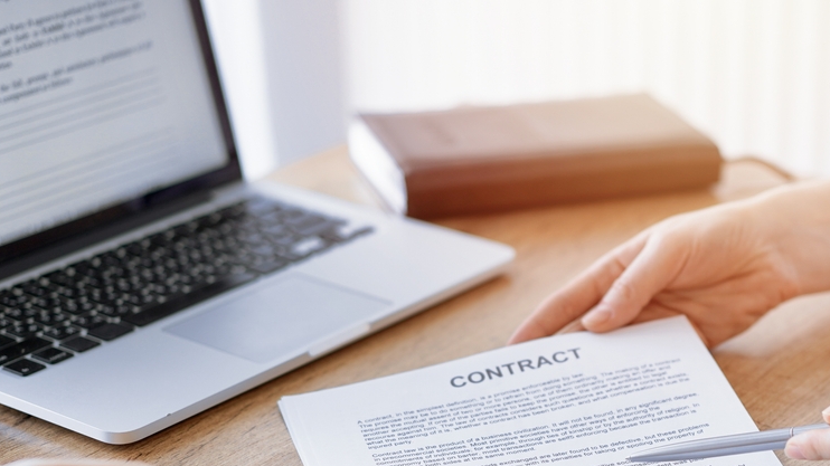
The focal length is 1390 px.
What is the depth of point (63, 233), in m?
0.744
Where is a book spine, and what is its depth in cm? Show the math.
Location: (557, 179)
Endpoints: (407, 195), (720, 163)
Size in pixels = √((720 - 407)² + (195 - 163)²) = 315 px
Real size ≈ 19.4 cm
Depth = focal length × real size / size in pixels = 1390 × 19.4 / 315 = 85.6 cm
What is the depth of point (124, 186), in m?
0.772
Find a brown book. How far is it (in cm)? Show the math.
Location: (530, 155)
Endpoints: (352, 159), (715, 149)
Size in pixels = √((715 - 352)² + (159 - 149)²) = 363 px
Real size ≈ 22.6 cm
Depth = focal length × real size / size in pixels = 1390 × 22.6 / 363 = 86.5 cm
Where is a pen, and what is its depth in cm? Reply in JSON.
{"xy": [723, 444], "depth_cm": 57.4}
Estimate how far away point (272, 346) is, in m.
0.670
